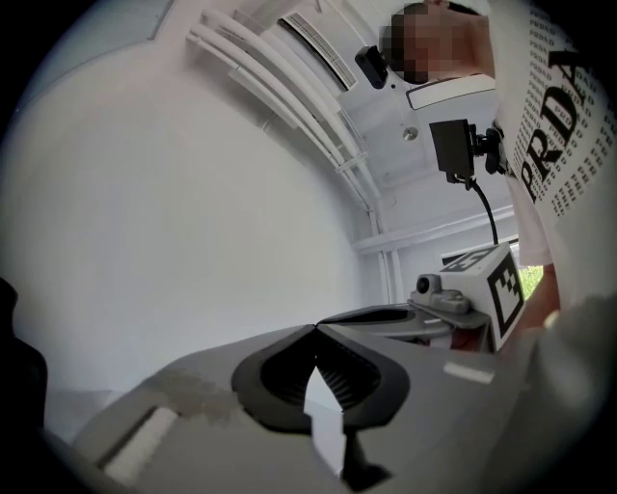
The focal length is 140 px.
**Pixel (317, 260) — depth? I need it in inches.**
Close to 53.1 in.

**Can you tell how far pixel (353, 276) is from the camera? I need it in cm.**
Around 185.6 cm.

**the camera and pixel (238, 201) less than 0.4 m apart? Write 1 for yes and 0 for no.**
0

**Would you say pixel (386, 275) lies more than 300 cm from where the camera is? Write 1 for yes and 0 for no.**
0

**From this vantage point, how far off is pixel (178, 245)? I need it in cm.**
Depth: 54.6 cm.

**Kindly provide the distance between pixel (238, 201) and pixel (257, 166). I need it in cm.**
I'd say 40.5 cm.

